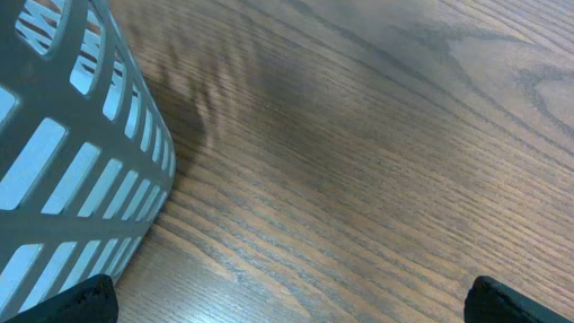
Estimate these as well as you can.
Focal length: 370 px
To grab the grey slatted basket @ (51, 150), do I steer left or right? To line up with the grey slatted basket @ (51, 150), the gripper must shift left.
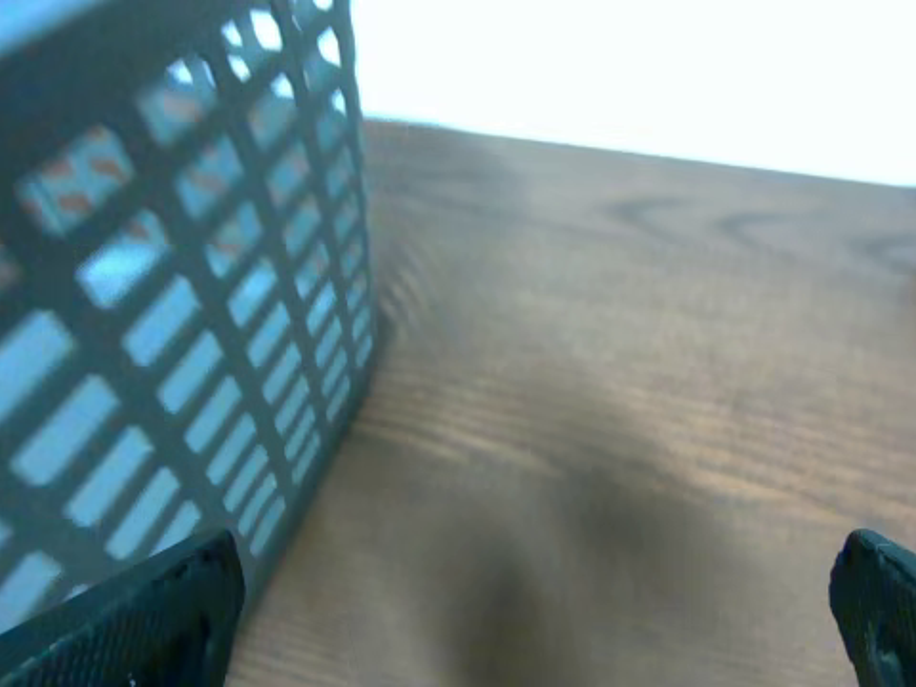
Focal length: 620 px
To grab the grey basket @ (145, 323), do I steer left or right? To line up with the grey basket @ (145, 323), the gripper must shift left.
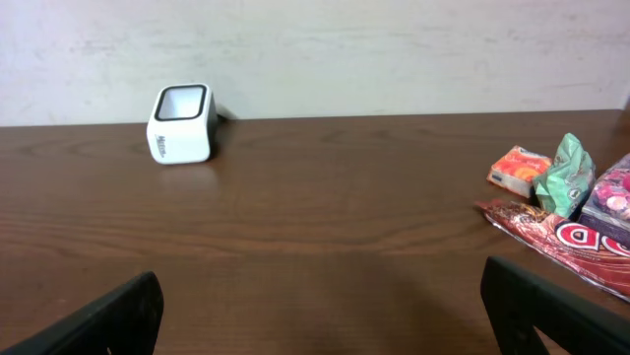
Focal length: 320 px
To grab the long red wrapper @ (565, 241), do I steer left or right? To line up with the long red wrapper @ (565, 241), the gripper must shift right.
